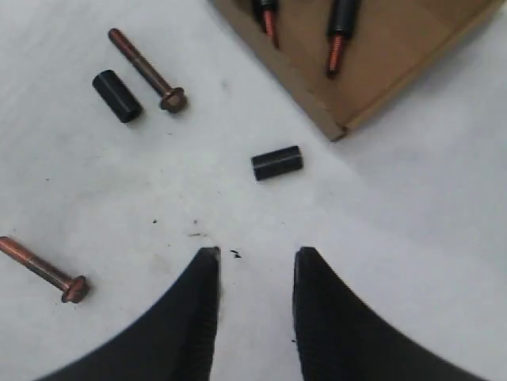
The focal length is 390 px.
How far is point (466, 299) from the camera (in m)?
0.279
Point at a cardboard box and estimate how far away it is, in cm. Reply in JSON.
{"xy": [402, 35], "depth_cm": 28.0}
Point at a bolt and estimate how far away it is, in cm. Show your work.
Pixel: (173, 102)
Edge pixels: (115, 46), (182, 108)
Apparent size = sqrt((182 - 115)**2 + (108 - 46)**2) = 91 px
Real size ~ 6.6 cm
Distance from the camera = focal length * real size / apparent size = 390 * 6.6 / 91 = 28.3 cm
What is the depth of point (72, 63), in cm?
28.6
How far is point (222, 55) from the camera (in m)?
0.285
